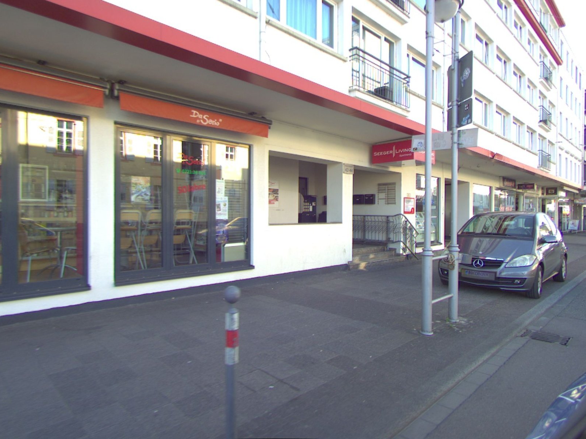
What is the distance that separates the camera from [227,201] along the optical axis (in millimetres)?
6900

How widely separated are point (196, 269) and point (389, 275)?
4.53 meters

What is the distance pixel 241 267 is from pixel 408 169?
708cm

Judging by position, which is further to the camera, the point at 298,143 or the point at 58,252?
the point at 298,143

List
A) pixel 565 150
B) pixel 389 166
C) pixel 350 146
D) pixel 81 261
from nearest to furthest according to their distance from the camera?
pixel 81 261 < pixel 350 146 < pixel 389 166 < pixel 565 150

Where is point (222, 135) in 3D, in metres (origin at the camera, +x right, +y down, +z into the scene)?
(-1.30, -1.50, 6.67)

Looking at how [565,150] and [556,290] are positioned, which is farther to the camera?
[565,150]

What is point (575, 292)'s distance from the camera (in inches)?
288

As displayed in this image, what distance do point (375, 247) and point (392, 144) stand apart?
325 cm

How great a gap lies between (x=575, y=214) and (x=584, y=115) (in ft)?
35.8

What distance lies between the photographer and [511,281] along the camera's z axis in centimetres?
670

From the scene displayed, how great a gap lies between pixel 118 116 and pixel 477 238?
272 inches

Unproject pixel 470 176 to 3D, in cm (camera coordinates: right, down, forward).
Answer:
(742, -174, 1554)

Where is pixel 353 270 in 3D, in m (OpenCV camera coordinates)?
(1.48, 1.23, 9.10)

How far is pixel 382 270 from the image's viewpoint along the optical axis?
9.27m

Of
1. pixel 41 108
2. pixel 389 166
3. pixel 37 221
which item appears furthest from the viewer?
pixel 389 166

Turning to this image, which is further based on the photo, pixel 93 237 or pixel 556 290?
pixel 556 290

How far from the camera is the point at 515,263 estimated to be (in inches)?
273

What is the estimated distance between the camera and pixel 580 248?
16.4 meters

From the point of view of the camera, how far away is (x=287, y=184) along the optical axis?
10.7 meters

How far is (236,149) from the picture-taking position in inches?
301

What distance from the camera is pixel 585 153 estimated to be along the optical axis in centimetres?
3750

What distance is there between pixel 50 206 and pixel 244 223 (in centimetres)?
358
